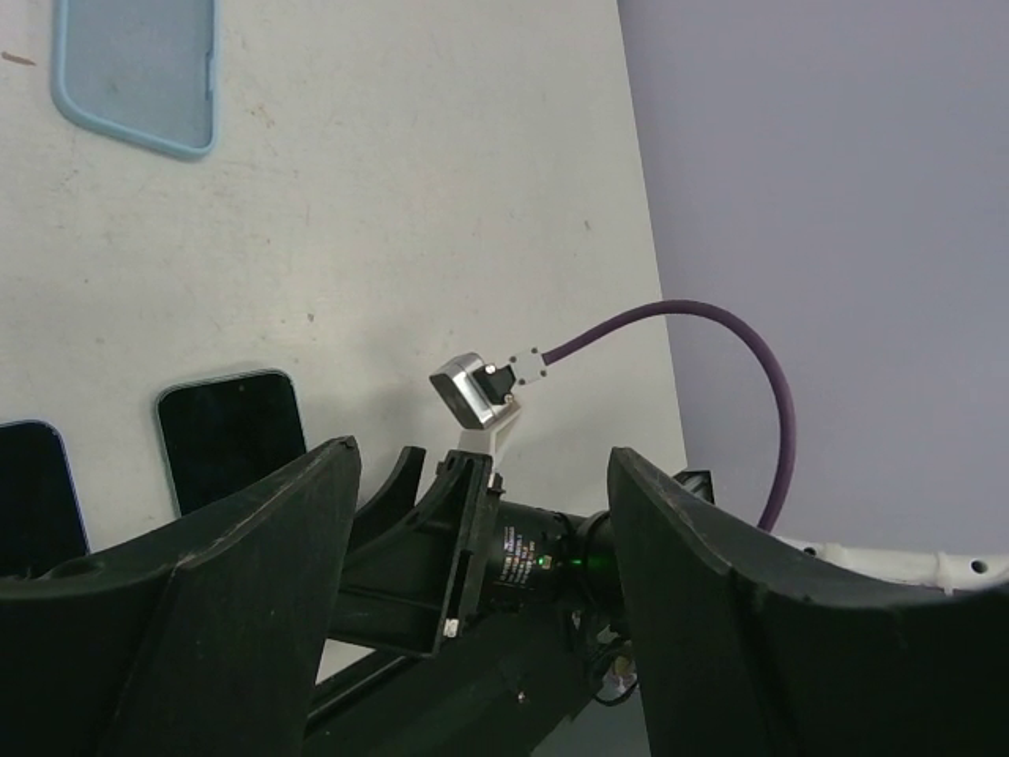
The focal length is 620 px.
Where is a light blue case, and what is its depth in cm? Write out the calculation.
Location: (131, 59)
Edges: (52, 77), (213, 79)
Apparent size = √((213 − 52)² + (79 − 77)²) = 161 px
Physical size ≈ 8.2 cm
Distance = focal length × physical size ÷ apparent size = 620 × 8.2 ÷ 161 = 31.6 cm
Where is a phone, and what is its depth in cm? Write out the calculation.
Location: (229, 429)
Edges: (165, 454), (299, 424)
Apparent size = √((299 − 165)² + (454 − 424)²) = 137 px
Physical size ≈ 7.7 cm
Distance = focal length × physical size ÷ apparent size = 620 × 7.7 ÷ 137 = 34.8 cm
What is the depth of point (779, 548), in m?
0.086
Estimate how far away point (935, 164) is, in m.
0.690
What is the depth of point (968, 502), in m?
0.715
